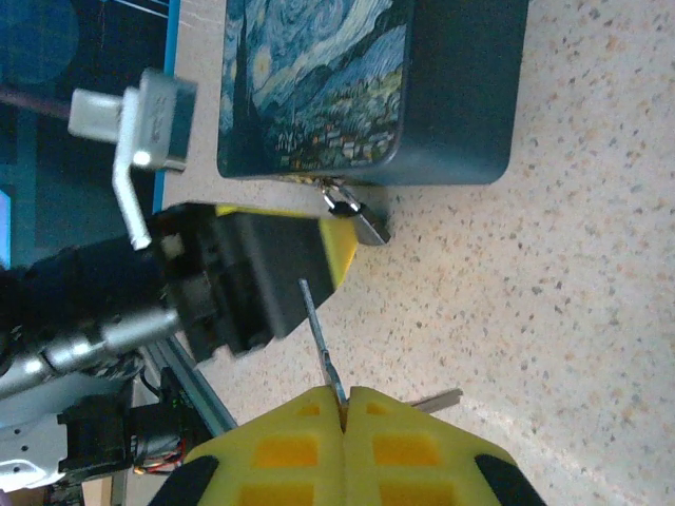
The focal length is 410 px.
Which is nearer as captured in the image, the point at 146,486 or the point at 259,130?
the point at 259,130

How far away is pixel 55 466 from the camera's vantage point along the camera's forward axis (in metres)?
0.413

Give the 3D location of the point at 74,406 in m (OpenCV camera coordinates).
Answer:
(-0.292, 0.165, 0.451)

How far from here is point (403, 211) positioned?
24.3 centimetres

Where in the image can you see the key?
(319, 339)

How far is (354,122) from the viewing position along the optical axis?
163mm

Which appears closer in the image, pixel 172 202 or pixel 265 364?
pixel 265 364

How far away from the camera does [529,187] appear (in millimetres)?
183

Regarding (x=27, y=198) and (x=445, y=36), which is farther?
(x=27, y=198)

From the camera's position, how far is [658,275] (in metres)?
0.145

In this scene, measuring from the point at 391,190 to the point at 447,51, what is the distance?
105 millimetres

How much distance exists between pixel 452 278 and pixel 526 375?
0.058 m

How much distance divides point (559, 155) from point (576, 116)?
1.6 cm

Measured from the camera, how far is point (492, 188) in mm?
197

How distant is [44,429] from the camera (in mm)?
420

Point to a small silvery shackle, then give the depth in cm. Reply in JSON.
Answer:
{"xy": [355, 214], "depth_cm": 23.4}

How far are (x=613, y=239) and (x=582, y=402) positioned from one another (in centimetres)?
6.6

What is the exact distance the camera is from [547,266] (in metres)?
0.176

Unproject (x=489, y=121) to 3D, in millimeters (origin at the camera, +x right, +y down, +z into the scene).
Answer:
(64, -58, 175)
